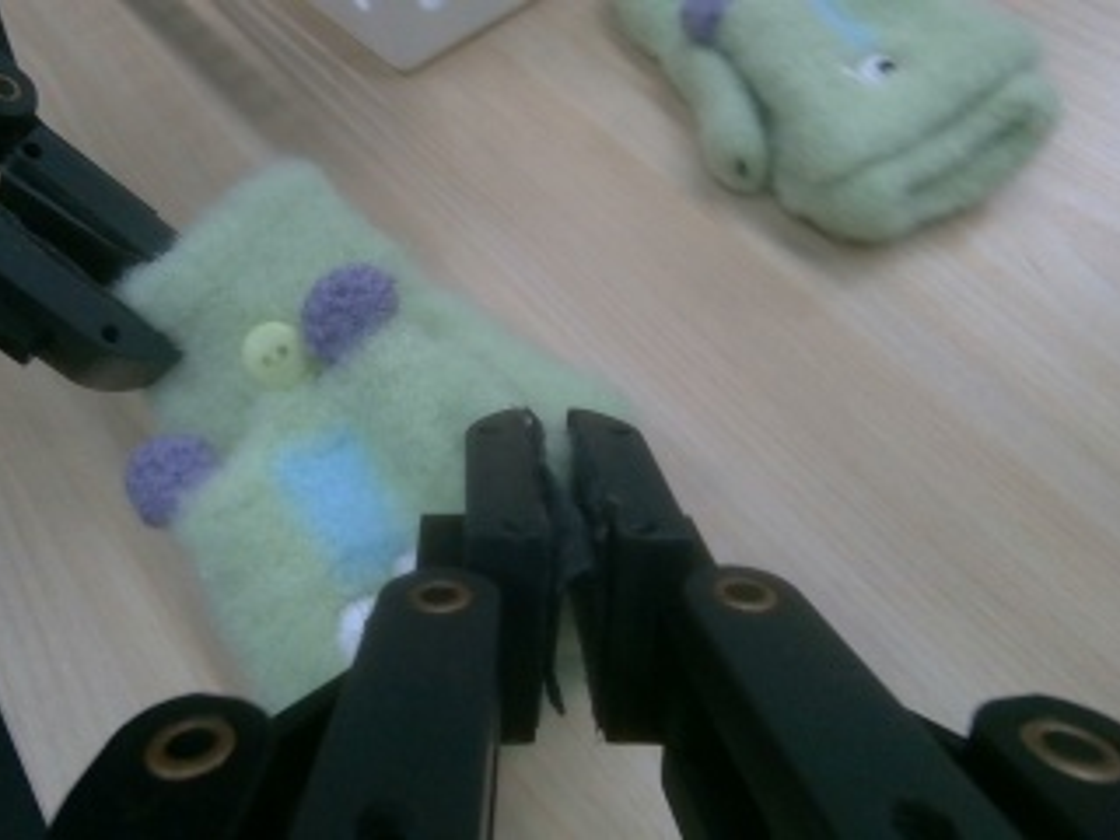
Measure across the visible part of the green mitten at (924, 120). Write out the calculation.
Actual size ≈ 8.0 cm
Edges: (698, 120), (1051, 120)
Size in the image = 1051 - 698 = 353 px
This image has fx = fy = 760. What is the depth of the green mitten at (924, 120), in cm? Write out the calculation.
Depth = focal length * actual size / size in the image = 760 * 8.0 / 353 = 17.2 cm
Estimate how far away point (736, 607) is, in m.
0.069
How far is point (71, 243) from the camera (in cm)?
13.8
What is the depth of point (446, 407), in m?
0.104
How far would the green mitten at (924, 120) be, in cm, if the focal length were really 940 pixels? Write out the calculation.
Depth = focal length * actual size / size in the image = 940 * 8.0 / 353 = 21.3 cm
